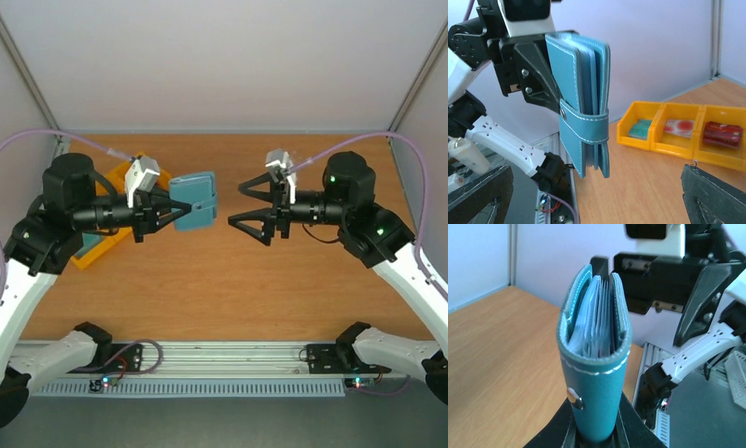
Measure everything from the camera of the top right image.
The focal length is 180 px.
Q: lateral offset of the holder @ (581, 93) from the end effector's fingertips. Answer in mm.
For the holder @ (581, 93): 10 mm to the left.
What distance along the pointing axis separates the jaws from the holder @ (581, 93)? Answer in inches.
1.5 in along the approach axis.
